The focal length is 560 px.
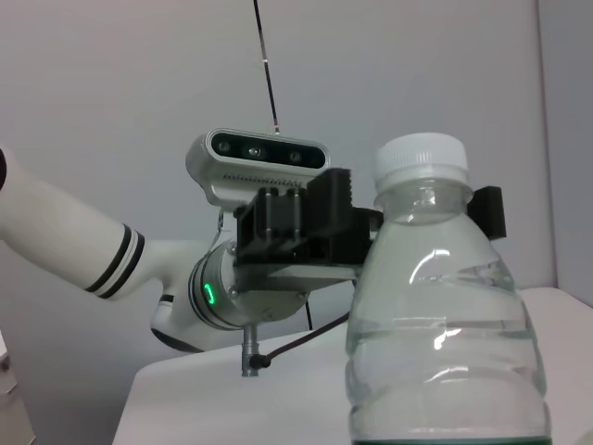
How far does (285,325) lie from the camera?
0.809 m

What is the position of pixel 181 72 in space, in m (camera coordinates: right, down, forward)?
(-0.149, -0.185, 0.692)

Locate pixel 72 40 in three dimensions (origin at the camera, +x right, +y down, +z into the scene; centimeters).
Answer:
(-27.0, -21.6, 66.6)

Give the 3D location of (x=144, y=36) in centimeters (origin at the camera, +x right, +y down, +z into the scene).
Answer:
(-19.0, -22.4, 67.7)

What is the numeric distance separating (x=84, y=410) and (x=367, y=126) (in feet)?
1.775

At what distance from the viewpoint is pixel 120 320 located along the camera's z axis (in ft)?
2.445

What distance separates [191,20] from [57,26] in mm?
153

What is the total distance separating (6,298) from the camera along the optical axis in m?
0.727

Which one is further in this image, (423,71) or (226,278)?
(423,71)

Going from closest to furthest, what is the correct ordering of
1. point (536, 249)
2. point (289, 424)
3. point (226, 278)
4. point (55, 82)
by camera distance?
1. point (226, 278)
2. point (289, 424)
3. point (55, 82)
4. point (536, 249)

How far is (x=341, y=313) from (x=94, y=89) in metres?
0.444

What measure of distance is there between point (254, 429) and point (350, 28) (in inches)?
19.05

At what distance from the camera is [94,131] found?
69.5 centimetres

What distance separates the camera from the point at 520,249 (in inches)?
31.43

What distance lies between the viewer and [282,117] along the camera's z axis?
72.5 cm

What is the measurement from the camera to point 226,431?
1.894 feet

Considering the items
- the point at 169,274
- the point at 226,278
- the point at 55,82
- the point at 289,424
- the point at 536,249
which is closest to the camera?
the point at 226,278

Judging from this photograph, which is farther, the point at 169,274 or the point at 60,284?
the point at 60,284

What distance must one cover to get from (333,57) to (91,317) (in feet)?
1.505

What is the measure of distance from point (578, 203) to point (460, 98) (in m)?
0.199

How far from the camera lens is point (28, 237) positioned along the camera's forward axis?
1.167 feet

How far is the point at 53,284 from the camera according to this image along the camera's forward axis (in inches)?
28.51

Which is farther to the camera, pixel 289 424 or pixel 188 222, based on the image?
pixel 188 222
